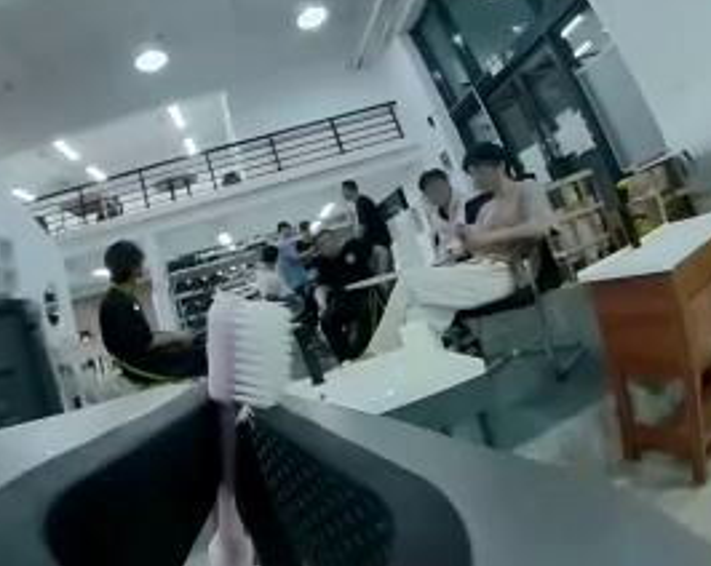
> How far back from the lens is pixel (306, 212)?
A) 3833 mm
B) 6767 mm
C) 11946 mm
B
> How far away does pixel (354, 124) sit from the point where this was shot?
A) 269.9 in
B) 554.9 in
A
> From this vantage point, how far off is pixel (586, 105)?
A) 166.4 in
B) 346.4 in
A
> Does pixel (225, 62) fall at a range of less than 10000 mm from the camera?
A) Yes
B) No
A
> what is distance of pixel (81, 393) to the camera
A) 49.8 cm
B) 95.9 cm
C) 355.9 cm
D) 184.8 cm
C
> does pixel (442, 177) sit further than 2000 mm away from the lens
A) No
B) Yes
B
